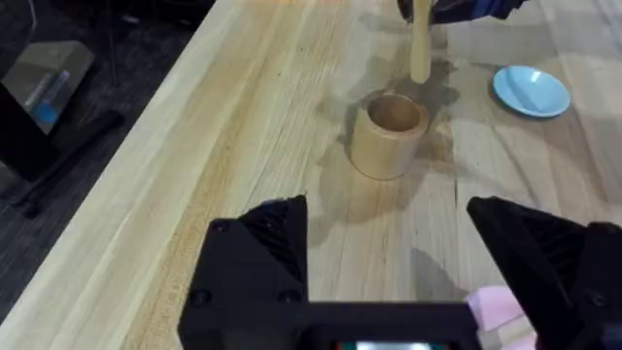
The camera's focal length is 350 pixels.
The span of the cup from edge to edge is 5.5 centimeters.
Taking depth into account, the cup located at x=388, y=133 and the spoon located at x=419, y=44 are 7.3 centimeters apart.
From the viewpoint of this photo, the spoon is 22.9 centimeters away.
